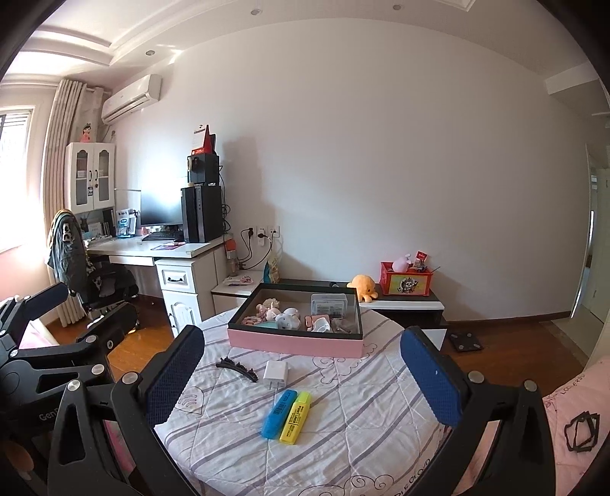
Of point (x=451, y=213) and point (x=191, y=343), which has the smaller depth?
point (x=191, y=343)
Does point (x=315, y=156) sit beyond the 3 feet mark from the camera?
yes
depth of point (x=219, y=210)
5.2 feet
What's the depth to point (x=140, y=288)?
7.0 feet
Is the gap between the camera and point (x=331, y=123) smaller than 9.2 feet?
yes
